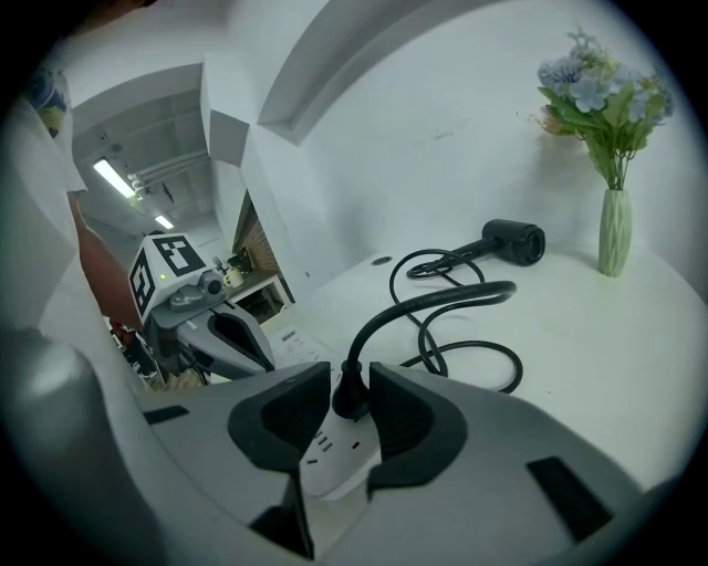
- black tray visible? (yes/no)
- No
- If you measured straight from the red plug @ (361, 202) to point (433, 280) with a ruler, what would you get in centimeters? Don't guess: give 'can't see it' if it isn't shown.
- can't see it
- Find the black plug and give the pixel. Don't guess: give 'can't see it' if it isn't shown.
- (352, 400)
